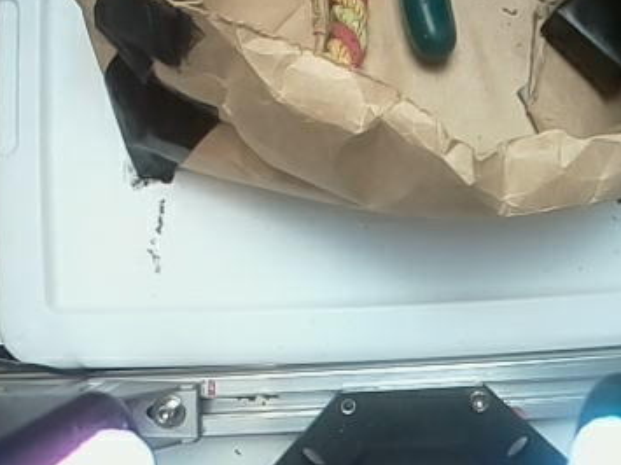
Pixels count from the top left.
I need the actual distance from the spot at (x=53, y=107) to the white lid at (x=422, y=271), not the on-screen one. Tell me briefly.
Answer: The distance from the spot at (x=53, y=107) to the white lid at (x=422, y=271) is 0.199 meters.
